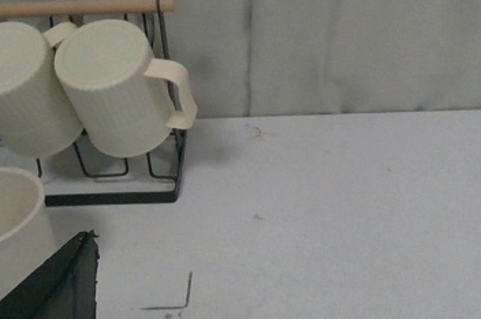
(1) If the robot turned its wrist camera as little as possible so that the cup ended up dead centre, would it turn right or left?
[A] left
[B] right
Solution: [A] left
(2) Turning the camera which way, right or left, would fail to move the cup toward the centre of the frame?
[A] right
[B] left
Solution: [A] right
